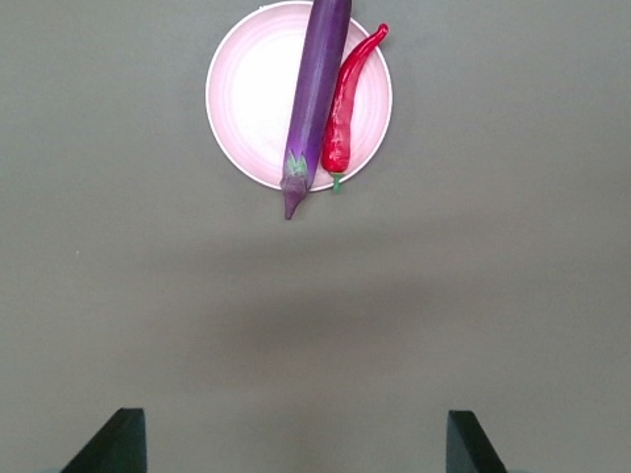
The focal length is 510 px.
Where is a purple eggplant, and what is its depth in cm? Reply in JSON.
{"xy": [328, 25], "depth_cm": 49.3}
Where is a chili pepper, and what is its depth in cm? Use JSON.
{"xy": [336, 137], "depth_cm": 54.0}
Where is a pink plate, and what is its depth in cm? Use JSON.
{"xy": [252, 78], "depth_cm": 55.6}
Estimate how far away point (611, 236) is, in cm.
60.5
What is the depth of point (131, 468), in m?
0.14
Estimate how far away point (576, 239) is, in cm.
60.4
